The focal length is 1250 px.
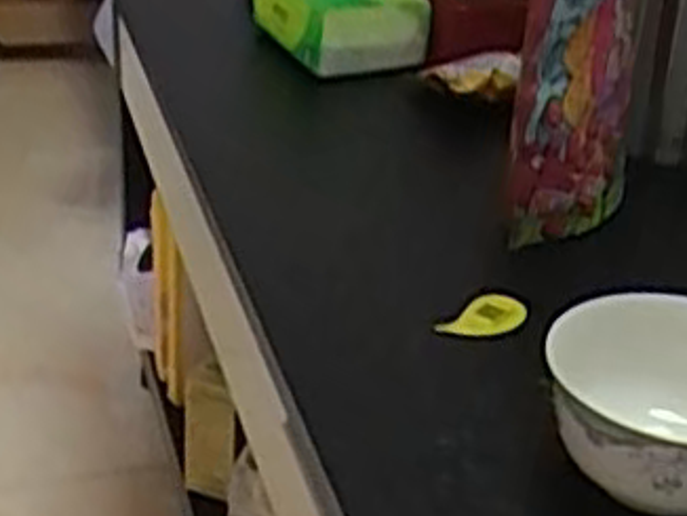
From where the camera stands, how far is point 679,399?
55.8 cm

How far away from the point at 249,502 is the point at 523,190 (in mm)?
251

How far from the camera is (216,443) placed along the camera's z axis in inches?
36.22

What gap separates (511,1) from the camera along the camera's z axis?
91.0 cm

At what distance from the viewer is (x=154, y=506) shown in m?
1.170

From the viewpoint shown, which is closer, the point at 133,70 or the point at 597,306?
the point at 597,306

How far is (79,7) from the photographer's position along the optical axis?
6.127 ft

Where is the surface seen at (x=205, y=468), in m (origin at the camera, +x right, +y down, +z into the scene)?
(-0.102, 0.156, 0.934)

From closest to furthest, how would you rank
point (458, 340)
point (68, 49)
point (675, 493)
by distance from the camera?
point (675, 493) < point (458, 340) < point (68, 49)

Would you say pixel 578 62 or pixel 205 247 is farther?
pixel 205 247

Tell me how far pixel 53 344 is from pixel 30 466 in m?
0.182

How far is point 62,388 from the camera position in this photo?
1.332 metres

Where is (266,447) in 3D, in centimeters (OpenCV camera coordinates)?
(-4.1, 10.1, 66.8)

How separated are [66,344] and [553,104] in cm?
81.7

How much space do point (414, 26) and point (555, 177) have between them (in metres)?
0.244

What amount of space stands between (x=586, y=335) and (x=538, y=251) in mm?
156

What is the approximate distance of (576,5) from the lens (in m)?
0.664

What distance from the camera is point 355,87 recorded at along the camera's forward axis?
969 mm

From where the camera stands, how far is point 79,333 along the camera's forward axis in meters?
1.381

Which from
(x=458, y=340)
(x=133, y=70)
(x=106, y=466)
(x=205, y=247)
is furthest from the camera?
(x=106, y=466)

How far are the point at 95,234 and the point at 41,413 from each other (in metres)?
0.429

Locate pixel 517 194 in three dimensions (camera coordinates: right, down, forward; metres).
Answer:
(0.100, -0.037, 0.715)

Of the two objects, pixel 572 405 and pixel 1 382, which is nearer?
pixel 572 405
